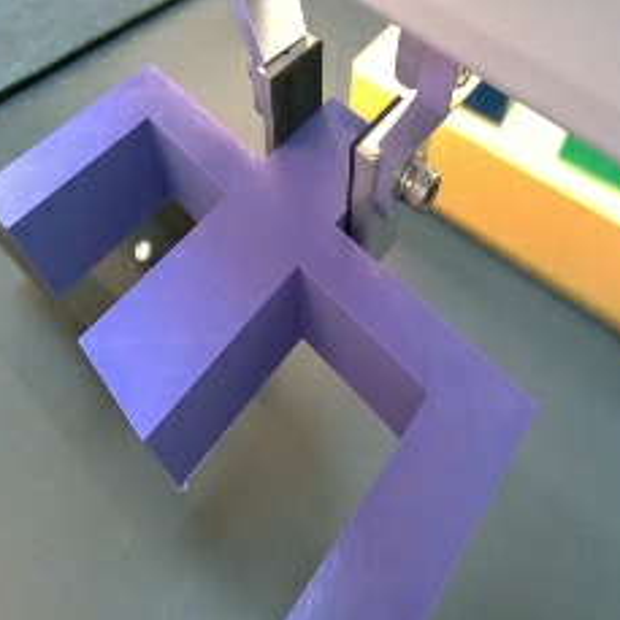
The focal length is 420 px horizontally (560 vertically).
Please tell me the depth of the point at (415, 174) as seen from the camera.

4.8 inches.

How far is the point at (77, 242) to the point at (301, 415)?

4.7 inches.

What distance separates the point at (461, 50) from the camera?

2.7 inches.

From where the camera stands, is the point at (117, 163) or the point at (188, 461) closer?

The point at (188, 461).

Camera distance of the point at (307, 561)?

7.4 inches.

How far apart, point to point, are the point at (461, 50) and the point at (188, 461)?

4.2 inches.

